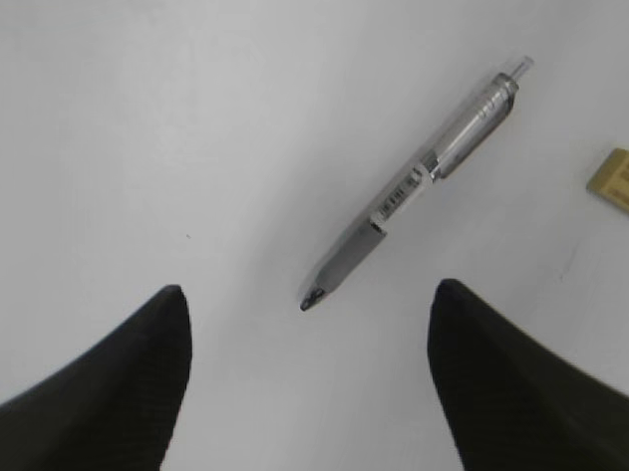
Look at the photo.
need distance the point at (152, 151) to the point at (245, 156)
[m]
0.040

If I drew a straight line from the point at (384, 424) to the point at (366, 215), how long would it be, in m?
0.116

How far into the scene is the point at (366, 215), counting from the camera, in m?
0.220

Give the depth of the point at (380, 45) relative to the camera. [m]
0.196

